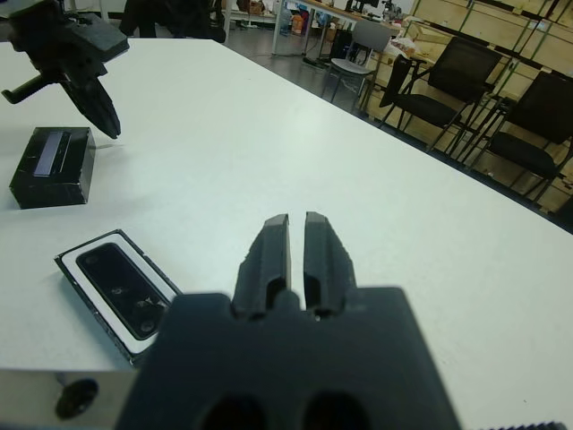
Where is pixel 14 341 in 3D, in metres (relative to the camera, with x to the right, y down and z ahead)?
(-0.184, 0.073, 0.166)

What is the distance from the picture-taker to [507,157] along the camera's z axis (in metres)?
1.564

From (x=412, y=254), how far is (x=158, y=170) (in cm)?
31.5

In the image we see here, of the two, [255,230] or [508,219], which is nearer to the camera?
[255,230]

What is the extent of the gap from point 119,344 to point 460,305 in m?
0.297

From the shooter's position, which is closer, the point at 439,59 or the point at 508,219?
the point at 508,219

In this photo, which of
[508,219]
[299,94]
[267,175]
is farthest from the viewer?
[299,94]

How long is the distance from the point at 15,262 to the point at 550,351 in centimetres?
48.0

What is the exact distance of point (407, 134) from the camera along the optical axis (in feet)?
7.398

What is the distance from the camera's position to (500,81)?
1.790 metres

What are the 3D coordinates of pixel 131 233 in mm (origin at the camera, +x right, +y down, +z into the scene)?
(-152, 3, 245)

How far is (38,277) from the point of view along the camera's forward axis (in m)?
0.199

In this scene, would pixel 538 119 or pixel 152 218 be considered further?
pixel 538 119

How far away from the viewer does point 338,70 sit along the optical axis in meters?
2.049

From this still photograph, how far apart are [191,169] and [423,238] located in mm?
303

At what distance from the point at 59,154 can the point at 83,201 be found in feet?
0.186

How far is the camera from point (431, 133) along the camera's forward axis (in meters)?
2.112

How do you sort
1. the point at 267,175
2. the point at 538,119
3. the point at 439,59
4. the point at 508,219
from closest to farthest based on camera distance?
the point at 267,175, the point at 508,219, the point at 538,119, the point at 439,59

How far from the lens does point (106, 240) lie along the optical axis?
0.684ft

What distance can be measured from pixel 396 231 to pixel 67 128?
15.71 inches

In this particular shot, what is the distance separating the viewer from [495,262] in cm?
33.0

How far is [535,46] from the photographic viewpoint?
63.28 inches

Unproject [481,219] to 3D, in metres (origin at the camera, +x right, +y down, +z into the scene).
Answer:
(0.277, -0.015, 0.395)
